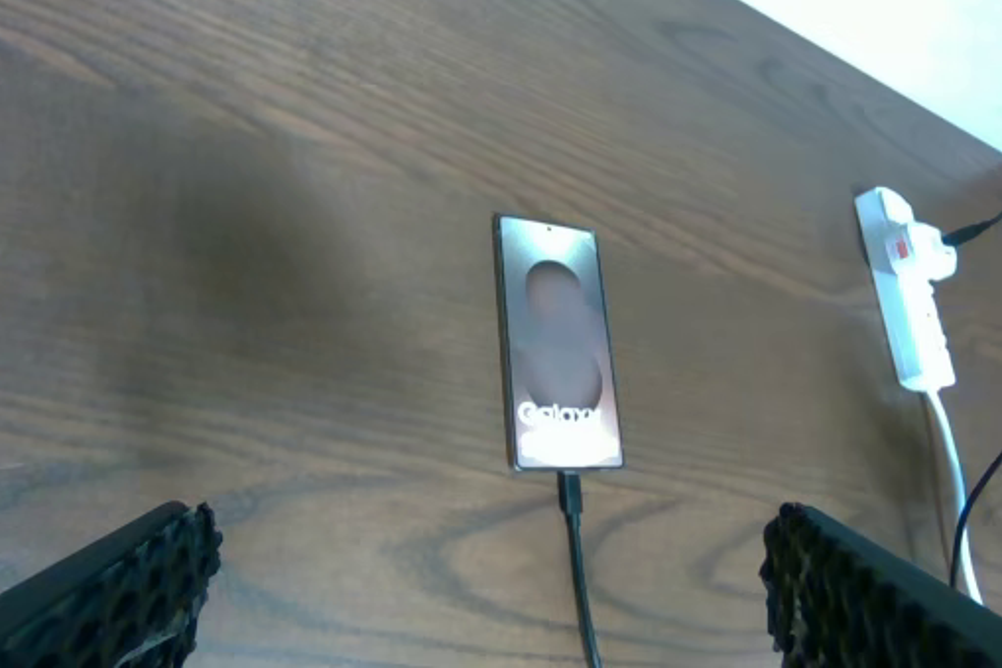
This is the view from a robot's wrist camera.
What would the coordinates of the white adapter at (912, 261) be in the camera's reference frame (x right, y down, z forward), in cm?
38.9, -5.1, 58.6
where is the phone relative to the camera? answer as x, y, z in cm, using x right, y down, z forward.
3.8, -1.9, 41.2
